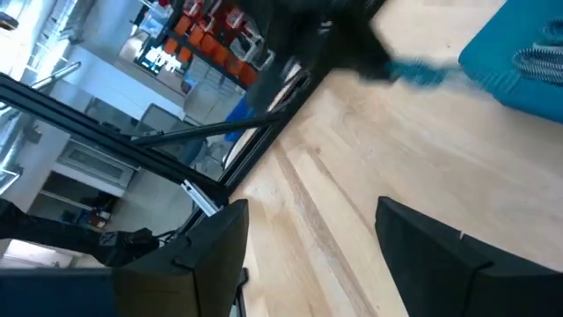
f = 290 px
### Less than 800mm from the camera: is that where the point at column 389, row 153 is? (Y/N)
Y

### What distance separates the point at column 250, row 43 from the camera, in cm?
217.6cm

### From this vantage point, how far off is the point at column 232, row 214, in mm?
90mm

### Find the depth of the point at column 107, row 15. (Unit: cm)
402.0cm

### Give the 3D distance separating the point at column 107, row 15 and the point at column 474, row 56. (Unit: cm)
500.2cm

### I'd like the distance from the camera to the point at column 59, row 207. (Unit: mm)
4340mm

